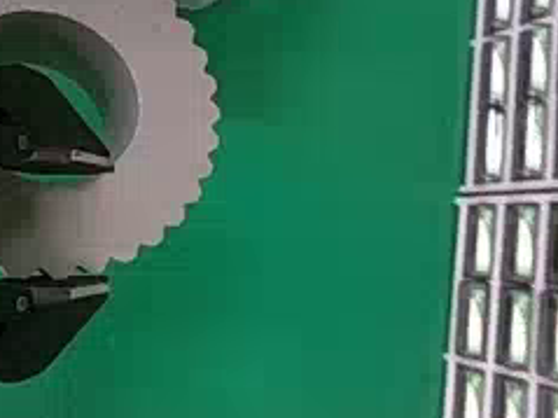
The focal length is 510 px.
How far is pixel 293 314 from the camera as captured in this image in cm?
38.6

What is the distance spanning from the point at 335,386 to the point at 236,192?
7.12 inches

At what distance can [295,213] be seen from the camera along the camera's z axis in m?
0.392

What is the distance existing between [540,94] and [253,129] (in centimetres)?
28.5

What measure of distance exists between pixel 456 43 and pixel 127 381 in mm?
451

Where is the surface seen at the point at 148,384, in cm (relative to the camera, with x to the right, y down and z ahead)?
(-8.1, 10.9, 31.6)

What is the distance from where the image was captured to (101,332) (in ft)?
0.990

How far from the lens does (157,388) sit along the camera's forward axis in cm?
32.0

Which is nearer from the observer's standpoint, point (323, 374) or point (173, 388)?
point (173, 388)

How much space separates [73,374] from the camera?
0.291 metres

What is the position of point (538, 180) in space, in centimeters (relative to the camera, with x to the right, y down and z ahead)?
(24.1, -2.6, 45.2)

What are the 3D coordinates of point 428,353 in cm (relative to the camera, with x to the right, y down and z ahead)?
(14.7, 14.2, 48.2)

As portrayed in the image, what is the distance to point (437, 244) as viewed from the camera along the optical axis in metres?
0.496

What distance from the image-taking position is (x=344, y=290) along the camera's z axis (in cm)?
41.8

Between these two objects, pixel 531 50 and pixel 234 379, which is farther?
pixel 531 50

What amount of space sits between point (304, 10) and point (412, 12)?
13.8 centimetres

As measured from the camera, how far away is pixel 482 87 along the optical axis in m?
0.519

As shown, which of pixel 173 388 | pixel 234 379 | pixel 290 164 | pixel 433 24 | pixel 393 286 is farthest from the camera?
pixel 433 24

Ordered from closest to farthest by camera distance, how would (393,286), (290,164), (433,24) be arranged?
1. (290,164)
2. (393,286)
3. (433,24)

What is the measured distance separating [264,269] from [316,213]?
6.6cm

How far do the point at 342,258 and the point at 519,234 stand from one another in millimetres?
174

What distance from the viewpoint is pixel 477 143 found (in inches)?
20.11

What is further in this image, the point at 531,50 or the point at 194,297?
the point at 531,50
